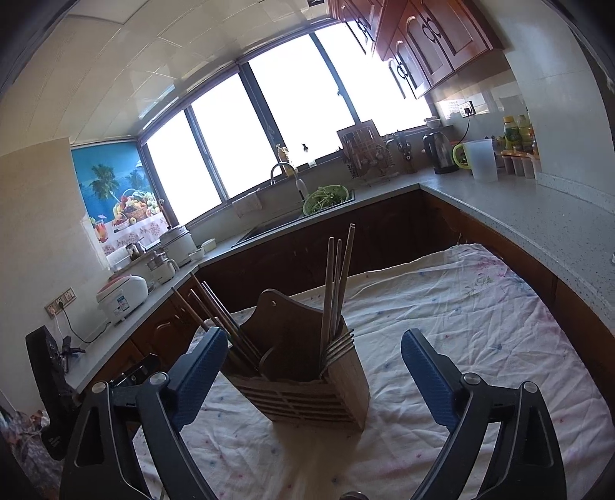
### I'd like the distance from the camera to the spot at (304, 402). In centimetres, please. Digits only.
22.6

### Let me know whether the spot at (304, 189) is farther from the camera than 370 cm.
no

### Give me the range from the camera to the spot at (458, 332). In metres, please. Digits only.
0.298

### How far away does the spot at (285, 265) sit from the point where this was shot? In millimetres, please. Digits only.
1361

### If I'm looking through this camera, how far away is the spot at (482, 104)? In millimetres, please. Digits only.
797

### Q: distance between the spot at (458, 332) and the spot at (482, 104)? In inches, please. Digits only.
50.8

